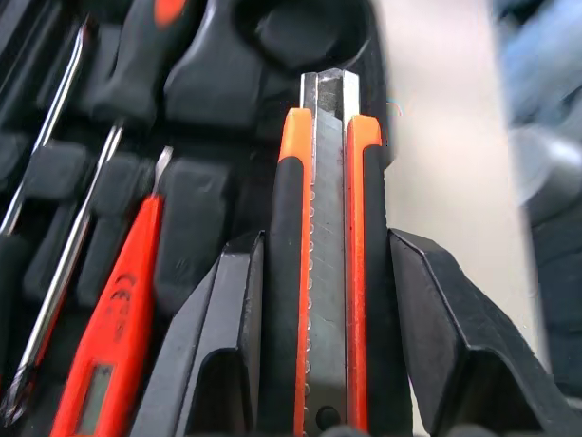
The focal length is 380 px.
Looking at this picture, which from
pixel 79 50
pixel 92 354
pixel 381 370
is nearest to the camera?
pixel 381 370

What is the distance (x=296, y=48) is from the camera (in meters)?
0.165

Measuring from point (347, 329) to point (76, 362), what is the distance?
0.073m

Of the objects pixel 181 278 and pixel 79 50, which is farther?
pixel 79 50

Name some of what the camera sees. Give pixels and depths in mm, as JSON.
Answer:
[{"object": "small orange tester screwdriver", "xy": [116, 337], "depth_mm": 102}, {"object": "orange-black utility knife", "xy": [324, 280], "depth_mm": 86}]

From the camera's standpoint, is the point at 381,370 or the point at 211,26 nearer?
the point at 381,370

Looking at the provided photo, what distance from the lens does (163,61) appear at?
14.5 centimetres

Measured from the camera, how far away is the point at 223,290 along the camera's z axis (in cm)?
6.8

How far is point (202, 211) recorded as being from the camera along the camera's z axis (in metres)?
0.123

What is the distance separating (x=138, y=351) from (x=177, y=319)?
0.159 feet

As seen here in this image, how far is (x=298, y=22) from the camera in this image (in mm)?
171

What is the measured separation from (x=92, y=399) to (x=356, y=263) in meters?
0.076

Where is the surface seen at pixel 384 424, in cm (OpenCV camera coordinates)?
(1.8, 4.0, 7.1)

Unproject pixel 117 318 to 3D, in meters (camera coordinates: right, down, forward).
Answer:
(-0.049, 0.028, 0.104)

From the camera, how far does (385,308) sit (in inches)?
3.21

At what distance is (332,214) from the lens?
9.5 cm

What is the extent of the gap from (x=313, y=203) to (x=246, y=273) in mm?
30

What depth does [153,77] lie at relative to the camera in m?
0.140
